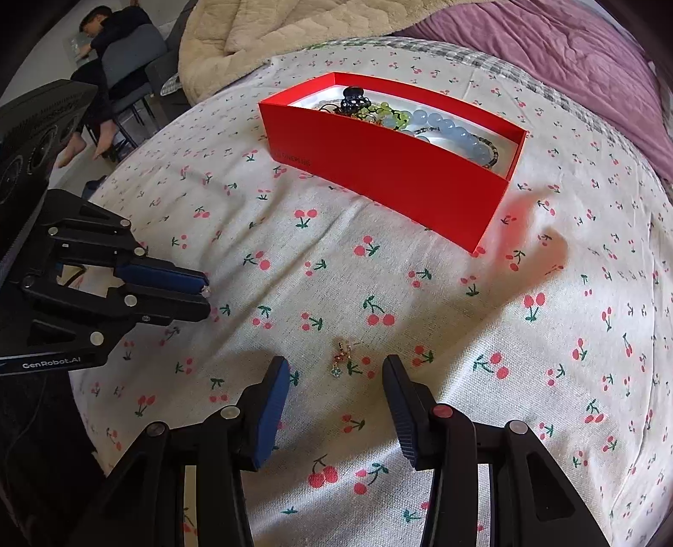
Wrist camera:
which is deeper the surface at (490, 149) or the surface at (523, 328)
The surface at (490, 149).
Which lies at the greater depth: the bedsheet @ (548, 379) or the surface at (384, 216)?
The surface at (384, 216).
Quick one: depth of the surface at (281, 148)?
~190 mm.
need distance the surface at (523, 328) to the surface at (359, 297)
~87 mm.
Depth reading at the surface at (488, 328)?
~102 mm.
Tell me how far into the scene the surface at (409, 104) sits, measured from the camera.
~174 mm.
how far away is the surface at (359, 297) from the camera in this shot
~136 mm.
